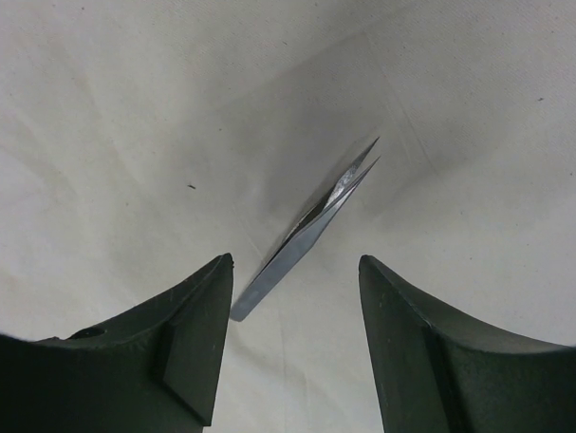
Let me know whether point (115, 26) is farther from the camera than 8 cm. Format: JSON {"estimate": true}
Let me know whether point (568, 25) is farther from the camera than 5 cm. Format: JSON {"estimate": true}
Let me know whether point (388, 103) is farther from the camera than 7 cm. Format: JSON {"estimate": true}
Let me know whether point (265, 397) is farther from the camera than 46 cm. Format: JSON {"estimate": false}
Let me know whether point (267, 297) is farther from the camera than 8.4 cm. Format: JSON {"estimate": true}
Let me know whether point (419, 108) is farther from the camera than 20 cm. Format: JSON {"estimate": false}
